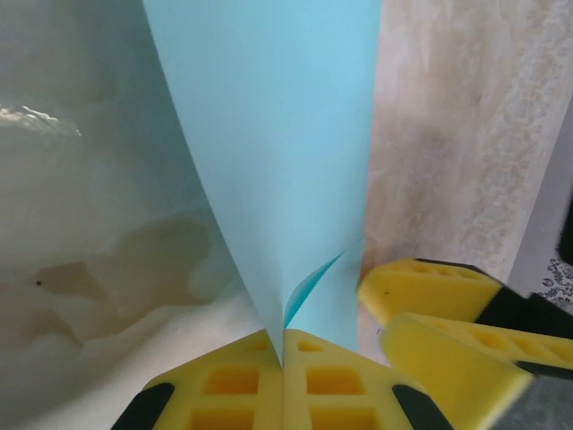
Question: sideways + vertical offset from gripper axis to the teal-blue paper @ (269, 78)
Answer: Left by 0.4cm; up by 6.4cm.

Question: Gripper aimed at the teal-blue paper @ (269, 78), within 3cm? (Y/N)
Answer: N.

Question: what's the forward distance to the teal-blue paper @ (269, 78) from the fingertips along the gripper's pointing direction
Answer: 3.1cm.

